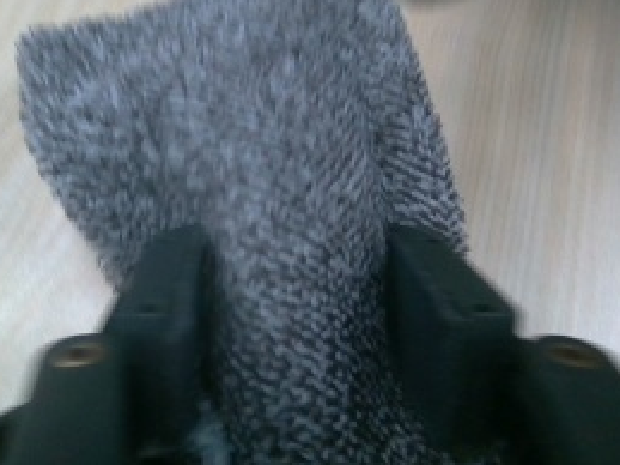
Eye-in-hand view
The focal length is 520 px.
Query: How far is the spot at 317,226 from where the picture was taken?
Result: ~0.089 metres
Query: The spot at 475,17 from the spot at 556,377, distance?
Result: ~0.151 metres
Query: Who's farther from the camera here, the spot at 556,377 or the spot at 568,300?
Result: the spot at 568,300
